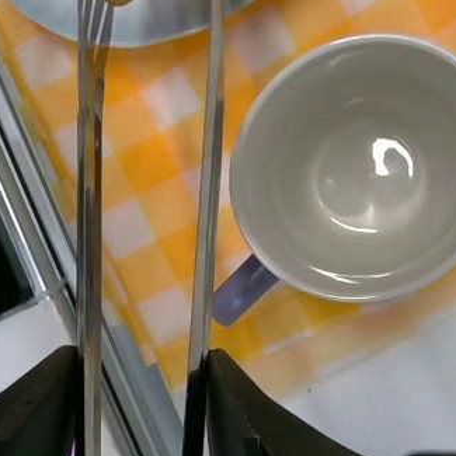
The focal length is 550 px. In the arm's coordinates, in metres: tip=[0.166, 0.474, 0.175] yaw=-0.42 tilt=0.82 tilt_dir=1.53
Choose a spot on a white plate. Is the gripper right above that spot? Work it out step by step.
White plate: at (170, 10)
Going straight down, the gripper lands at: (216, 315)
Gap right in the image ~ -0.035 m
Gap up in the image ~ 0.131 m
Image right, in the arm's axes = (cos(yaw), sin(yaw)) = (cos(-0.42), sin(-0.42)) = (0.913, -0.408)
Image up, in the arm's axes = (-sin(yaw), cos(yaw)) = (0.408, 0.913)
Move = gap right * image right + gap up * image up = -0.035 * (0.913, -0.408) + 0.131 * (0.408, 0.913) = (0.021, 0.134) m
Goal = tip + move = (0.166, 0.474) + (0.021, 0.134) = (0.187, 0.608) m
Distance to move = sqrt(0.021**2 + 0.134**2) = 0.136 m
Lined up (within 0.02 m)? 0.136 >= 0.02, so no
